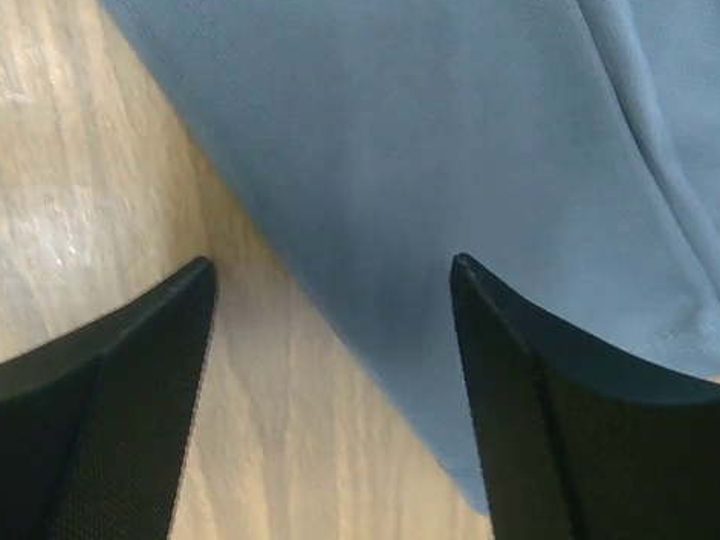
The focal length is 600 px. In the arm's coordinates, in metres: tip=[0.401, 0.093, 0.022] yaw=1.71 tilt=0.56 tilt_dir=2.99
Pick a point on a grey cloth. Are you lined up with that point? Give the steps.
Grey cloth: at (534, 46)
Where the gripper would land: (323, 254)
Error right in the image ≈ 0.054 m
Error up in the image ≈ 0.051 m
Image right, in the arm's axes = (cos(yaw), sin(yaw)) = (cos(1.71), sin(1.71)) = (-0.139, 0.990)
Image up, in the arm's axes = (-sin(yaw), cos(yaw)) = (-0.990, -0.139)
Move = error right × image right + error up × image up = 0.054 × (-0.139, 0.990) + 0.051 × (-0.990, -0.139) = (-0.058, 0.046) m
New position = tip + move = (0.401, 0.093) + (-0.058, 0.046) = (0.343, 0.139) m
Distance to move = √((-0.058)² + 0.046²) = 0.074 m
Lined up (within 0.02 m)? 0.074 ≥ 0.02, so no
